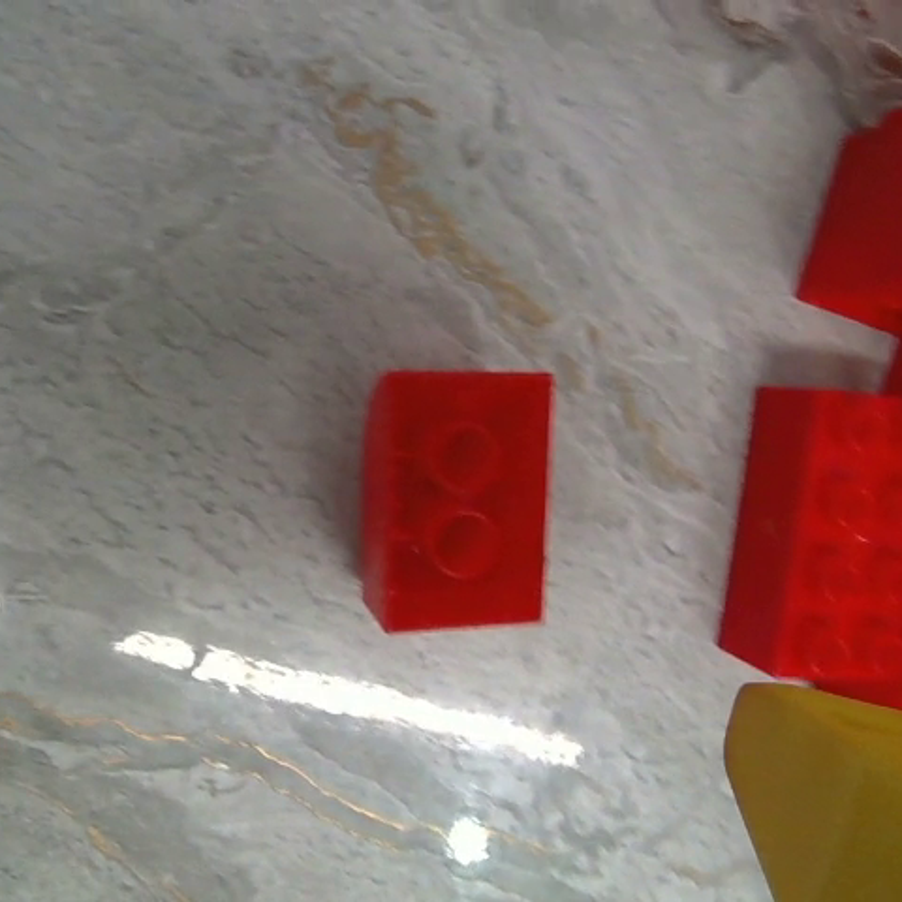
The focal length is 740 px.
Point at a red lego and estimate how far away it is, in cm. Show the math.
Location: (457, 440)
Endpoints: (451, 626), (459, 373)
Span in pixels = sqrt((459 - 451)**2 + (626 - 373)**2) = 253 px
Real span ~ 4.7 cm
Distance = focal length * real span / span in pixels = 740 * 4.7 / 253 = 13.7 cm
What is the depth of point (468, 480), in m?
0.137
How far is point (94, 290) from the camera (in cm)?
14.0
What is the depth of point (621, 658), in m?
0.172
